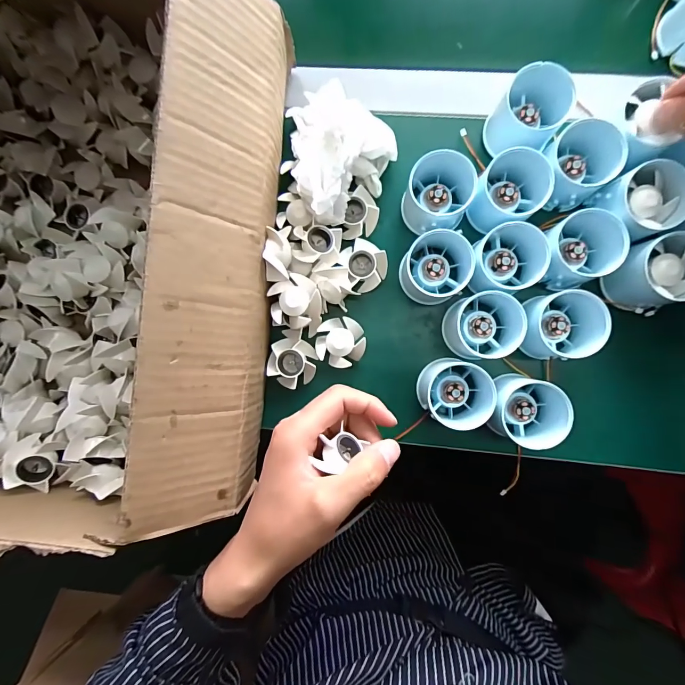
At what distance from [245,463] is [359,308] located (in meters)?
0.162

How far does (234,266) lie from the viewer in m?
0.272

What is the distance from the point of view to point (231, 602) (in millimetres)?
242

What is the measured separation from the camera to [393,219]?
1.111ft

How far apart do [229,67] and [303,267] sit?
0.149m

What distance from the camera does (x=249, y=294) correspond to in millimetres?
284

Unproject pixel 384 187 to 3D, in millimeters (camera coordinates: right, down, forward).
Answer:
(38, -140, 335)

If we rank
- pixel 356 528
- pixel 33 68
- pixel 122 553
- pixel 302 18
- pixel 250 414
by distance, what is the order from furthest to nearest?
1. pixel 122 553
2. pixel 302 18
3. pixel 356 528
4. pixel 33 68
5. pixel 250 414

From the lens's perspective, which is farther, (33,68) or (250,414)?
(33,68)

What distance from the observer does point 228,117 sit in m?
0.260

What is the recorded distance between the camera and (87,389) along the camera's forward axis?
0.314 metres

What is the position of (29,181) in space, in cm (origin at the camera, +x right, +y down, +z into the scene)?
(-28.1, -14.4, 33.4)

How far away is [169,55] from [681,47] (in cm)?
40.6

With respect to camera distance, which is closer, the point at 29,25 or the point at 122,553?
the point at 29,25

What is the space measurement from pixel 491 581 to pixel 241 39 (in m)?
0.600

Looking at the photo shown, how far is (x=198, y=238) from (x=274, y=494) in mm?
175

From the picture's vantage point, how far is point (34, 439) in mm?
304

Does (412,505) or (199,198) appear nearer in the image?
(199,198)

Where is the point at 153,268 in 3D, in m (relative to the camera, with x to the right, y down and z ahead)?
(-0.116, -0.046, 0.229)

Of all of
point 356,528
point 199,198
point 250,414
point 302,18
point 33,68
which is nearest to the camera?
point 199,198

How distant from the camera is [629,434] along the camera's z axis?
34.5cm

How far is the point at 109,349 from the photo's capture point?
0.988 feet

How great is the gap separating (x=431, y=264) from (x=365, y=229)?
0.238 feet
